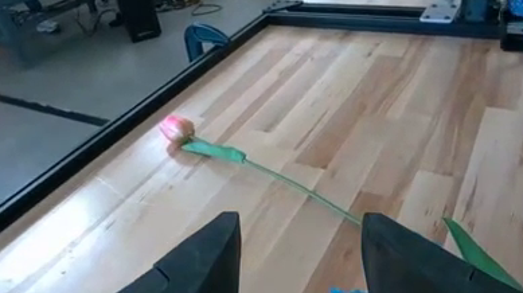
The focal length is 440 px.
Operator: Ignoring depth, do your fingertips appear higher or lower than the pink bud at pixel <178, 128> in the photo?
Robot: Lower.
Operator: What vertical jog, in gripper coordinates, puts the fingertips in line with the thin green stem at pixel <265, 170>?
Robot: Down: 117 mm.
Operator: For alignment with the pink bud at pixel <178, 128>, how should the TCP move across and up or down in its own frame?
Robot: Left: 118 mm, down: 88 mm.
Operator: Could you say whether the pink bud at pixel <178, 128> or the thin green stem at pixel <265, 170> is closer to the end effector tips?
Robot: The thin green stem.
